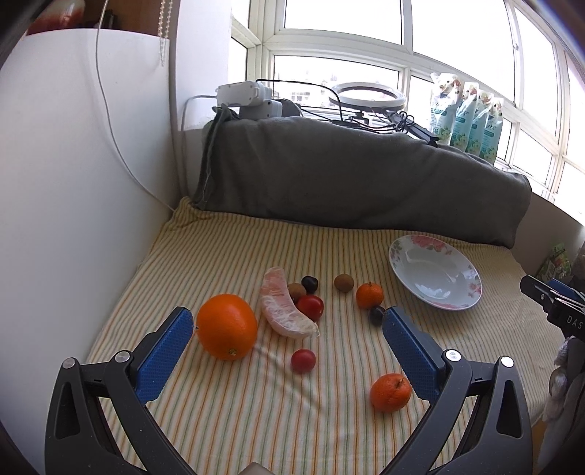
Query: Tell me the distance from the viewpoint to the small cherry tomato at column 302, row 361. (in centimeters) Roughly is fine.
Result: The small cherry tomato at column 302, row 361 sits 20 cm from the camera.
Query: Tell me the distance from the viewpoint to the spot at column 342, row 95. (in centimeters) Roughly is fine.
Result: The spot at column 342, row 95 sits 54 cm from the camera.
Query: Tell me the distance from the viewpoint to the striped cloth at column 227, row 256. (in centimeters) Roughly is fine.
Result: The striped cloth at column 227, row 256 sits 35 cm from the camera.
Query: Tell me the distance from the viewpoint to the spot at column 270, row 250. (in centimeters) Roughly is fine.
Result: The spot at column 270, row 250 sits 37 cm from the camera.
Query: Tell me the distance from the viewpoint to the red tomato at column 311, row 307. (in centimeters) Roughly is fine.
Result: The red tomato at column 311, row 307 sits 26 cm from the camera.
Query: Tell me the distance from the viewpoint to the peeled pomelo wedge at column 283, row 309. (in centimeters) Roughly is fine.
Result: The peeled pomelo wedge at column 283, row 309 sits 25 cm from the camera.
